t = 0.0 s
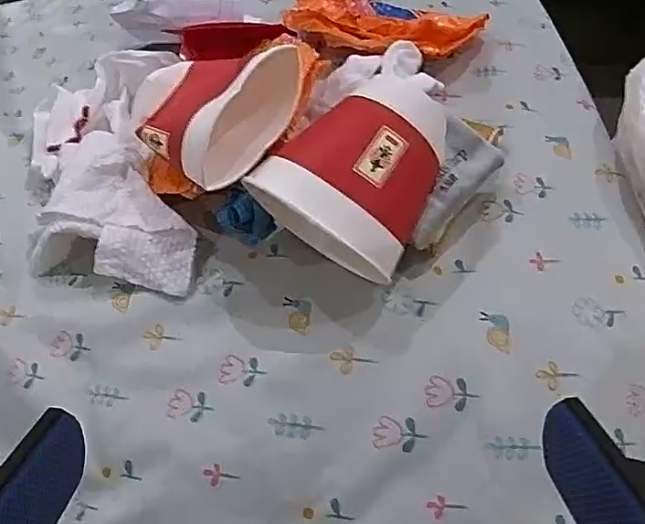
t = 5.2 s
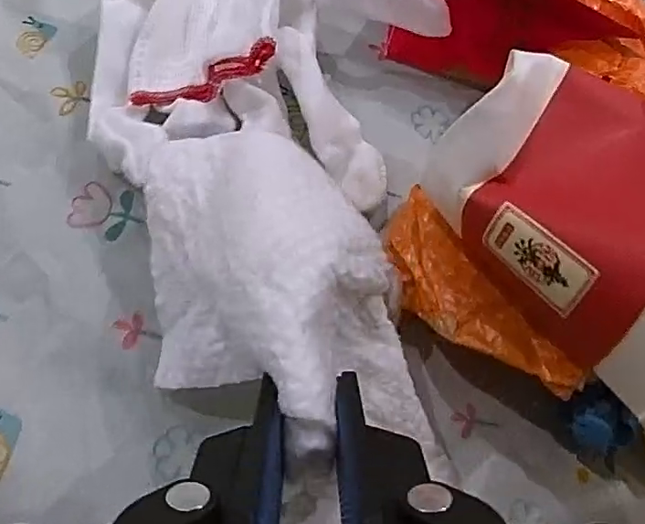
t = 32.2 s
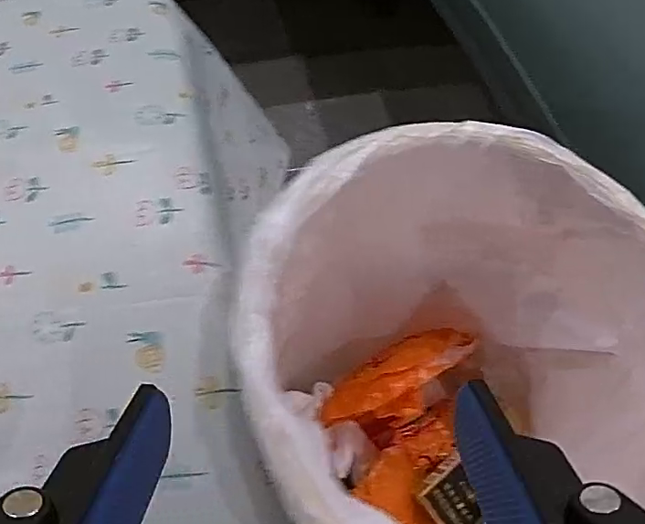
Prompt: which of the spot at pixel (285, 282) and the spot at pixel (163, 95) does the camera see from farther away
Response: The spot at pixel (163, 95).

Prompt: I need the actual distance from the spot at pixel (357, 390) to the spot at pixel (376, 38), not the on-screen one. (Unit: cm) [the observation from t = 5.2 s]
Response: Roughly 14.9 cm.

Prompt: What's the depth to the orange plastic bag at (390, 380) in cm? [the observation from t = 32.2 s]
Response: Roughly 37.2 cm.

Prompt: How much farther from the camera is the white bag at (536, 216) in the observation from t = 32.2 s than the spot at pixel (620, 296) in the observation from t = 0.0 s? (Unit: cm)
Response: 6.9 cm.

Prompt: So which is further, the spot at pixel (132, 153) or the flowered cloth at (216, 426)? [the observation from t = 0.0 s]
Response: The spot at pixel (132, 153).

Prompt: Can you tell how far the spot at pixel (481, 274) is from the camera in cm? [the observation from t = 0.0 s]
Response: Roughly 27.8 cm.

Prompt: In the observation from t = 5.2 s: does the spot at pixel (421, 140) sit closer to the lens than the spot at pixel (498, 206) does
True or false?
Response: False.

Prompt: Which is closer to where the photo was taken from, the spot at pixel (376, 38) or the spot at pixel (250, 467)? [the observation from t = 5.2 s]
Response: The spot at pixel (250, 467).

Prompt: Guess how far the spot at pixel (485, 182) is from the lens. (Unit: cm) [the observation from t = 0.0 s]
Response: Roughly 31.1 cm.

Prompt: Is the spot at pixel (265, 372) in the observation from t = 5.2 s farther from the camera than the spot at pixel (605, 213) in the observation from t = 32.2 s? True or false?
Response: False.

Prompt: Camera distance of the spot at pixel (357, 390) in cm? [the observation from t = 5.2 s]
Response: Roughly 10.9 cm.

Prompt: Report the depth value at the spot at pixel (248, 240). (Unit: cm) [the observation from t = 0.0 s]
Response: Roughly 30.7 cm.

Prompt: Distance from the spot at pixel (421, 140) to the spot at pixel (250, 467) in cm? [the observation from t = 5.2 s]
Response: Roughly 13.7 cm.

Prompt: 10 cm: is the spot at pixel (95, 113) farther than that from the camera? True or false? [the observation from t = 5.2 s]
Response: True.

